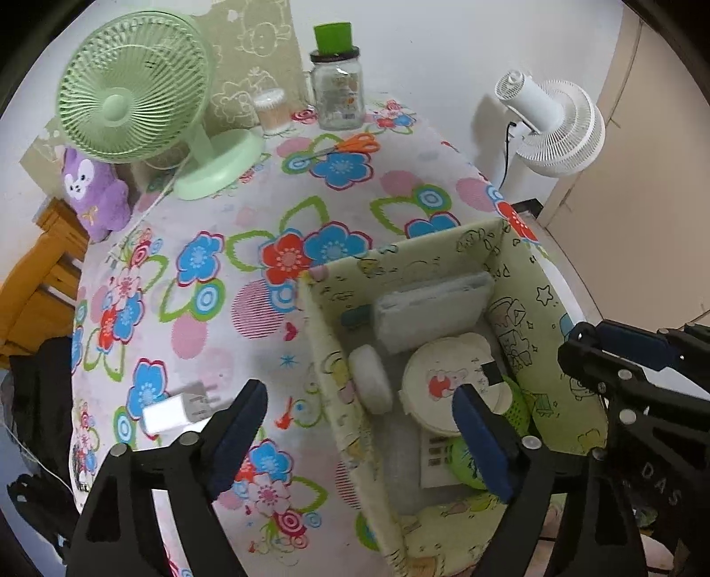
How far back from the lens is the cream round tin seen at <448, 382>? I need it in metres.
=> 0.179
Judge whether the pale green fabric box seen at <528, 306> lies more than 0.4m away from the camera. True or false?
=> False
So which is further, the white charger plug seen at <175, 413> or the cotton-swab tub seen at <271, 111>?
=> cotton-swab tub
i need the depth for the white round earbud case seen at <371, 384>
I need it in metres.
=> 0.184
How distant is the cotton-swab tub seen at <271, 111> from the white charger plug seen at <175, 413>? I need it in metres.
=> 0.450
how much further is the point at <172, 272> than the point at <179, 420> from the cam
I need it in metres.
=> 0.112
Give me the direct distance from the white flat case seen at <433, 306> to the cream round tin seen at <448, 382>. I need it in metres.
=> 0.055
